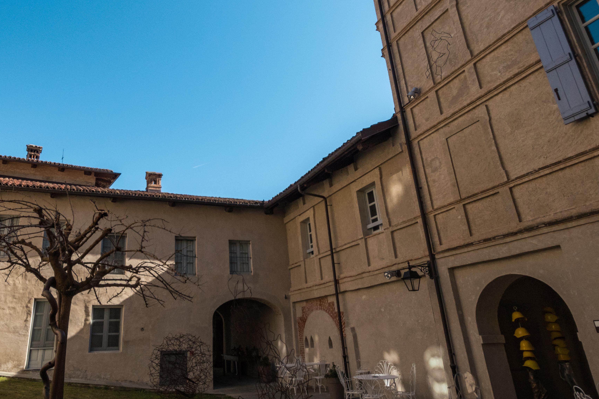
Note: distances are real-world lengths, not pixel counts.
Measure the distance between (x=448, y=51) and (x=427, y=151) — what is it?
2.17m

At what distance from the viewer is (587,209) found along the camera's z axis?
7.70 m

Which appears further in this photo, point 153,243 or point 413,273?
point 153,243

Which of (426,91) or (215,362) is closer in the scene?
(426,91)

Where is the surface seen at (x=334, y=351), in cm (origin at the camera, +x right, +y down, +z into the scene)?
(79, 407, 1343)

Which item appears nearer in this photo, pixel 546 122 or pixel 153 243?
pixel 546 122

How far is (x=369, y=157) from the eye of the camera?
41.1 feet

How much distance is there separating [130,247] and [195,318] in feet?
10.0

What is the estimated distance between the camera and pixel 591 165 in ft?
25.3

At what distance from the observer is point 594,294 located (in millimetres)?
7622

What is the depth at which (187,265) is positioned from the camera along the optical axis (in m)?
15.2

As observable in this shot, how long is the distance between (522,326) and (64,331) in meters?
8.20

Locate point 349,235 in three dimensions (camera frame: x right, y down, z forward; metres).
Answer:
(1.22, 0.92, 13.08)

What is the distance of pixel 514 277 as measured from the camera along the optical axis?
903 centimetres

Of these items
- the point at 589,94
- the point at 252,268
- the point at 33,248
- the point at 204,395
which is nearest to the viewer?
the point at 33,248

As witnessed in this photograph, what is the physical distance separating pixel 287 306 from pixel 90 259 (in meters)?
6.64

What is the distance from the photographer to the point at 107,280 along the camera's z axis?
13681 mm

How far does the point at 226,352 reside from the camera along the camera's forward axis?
18875mm

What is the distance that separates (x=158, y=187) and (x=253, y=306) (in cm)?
626

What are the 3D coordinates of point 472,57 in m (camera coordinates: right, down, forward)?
(3.29, -2.83, 9.59)

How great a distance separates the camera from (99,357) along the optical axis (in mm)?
13166

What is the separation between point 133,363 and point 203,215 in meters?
5.05

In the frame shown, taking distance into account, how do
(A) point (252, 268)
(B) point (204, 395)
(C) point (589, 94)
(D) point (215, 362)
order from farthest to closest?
(D) point (215, 362)
(A) point (252, 268)
(B) point (204, 395)
(C) point (589, 94)
